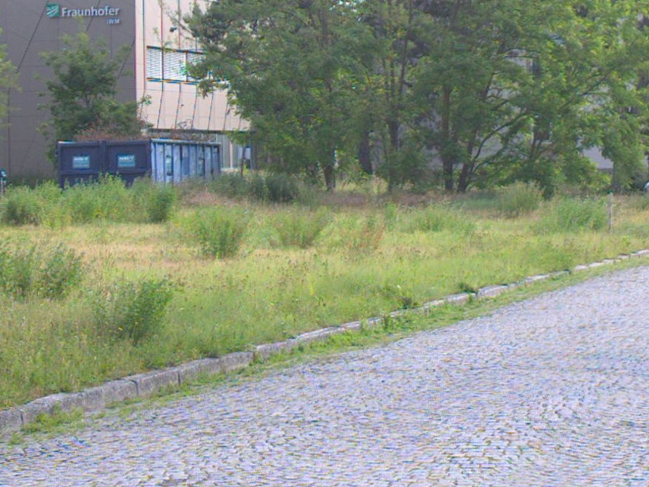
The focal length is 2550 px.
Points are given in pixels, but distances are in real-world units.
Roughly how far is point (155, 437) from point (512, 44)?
5222cm

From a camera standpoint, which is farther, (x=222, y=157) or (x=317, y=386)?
(x=222, y=157)

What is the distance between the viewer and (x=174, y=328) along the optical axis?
19.4 m

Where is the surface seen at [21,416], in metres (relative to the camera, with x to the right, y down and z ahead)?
(-1.87, 1.06, 15.66)

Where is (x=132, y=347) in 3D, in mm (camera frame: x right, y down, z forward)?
(-1376, 736, 18193)

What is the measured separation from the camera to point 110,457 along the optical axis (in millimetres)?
13726

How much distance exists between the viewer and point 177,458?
536 inches

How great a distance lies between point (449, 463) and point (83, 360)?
5206 mm

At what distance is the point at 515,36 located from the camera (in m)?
65.9

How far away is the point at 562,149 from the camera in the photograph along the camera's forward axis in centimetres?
6769

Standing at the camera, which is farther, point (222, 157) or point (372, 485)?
point (222, 157)

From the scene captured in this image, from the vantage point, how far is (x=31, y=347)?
17.9 m

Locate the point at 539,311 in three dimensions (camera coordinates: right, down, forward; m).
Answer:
(2.20, 0.69, 26.28)

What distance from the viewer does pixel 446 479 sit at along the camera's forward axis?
1251cm

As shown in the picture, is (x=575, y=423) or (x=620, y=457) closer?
(x=620, y=457)

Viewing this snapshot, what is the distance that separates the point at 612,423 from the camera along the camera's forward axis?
1473cm

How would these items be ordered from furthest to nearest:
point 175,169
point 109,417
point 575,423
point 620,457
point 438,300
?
1. point 175,169
2. point 438,300
3. point 109,417
4. point 575,423
5. point 620,457

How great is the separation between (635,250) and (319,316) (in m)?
16.2

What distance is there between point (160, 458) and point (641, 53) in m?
53.5

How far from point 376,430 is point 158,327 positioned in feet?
16.6

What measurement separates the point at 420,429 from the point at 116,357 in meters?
4.12

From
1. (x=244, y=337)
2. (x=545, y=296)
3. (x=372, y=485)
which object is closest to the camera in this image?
(x=372, y=485)

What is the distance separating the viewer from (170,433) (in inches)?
585
